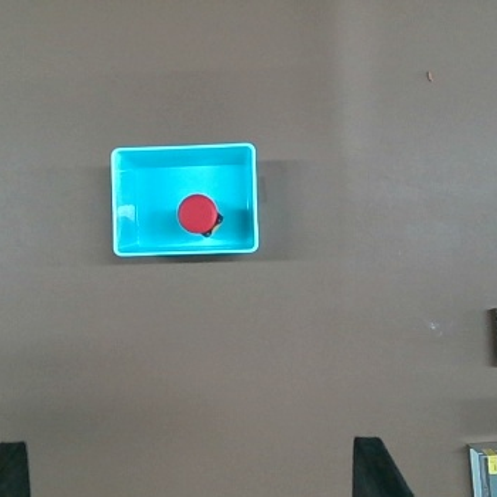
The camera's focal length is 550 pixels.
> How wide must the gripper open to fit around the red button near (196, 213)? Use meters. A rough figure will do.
0.04 meters
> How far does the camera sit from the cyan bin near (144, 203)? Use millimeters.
616 millimeters
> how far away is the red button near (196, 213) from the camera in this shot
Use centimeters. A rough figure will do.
54 centimeters
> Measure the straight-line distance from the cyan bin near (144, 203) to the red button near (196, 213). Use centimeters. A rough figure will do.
10 centimeters
